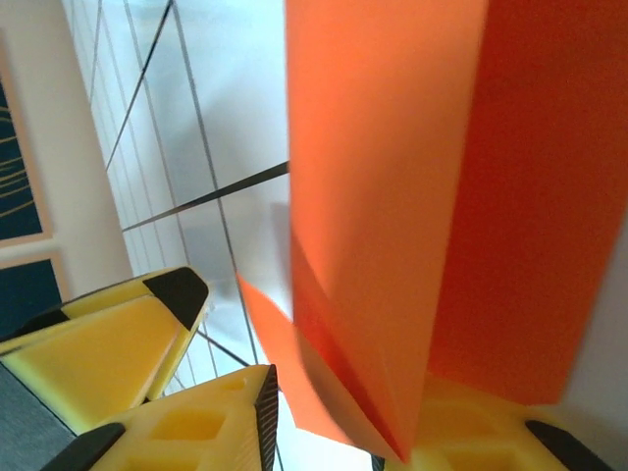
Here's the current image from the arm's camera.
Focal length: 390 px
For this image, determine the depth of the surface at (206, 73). 7.0 in
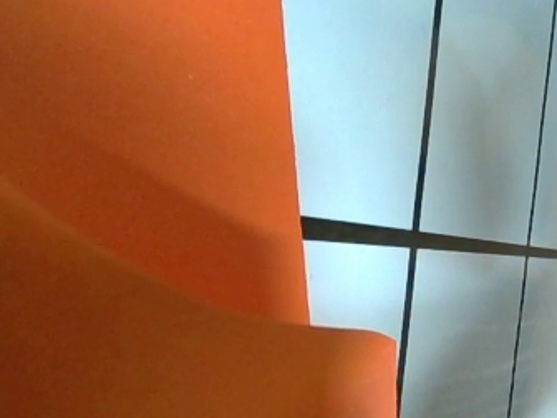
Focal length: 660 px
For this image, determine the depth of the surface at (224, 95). 3.6 in
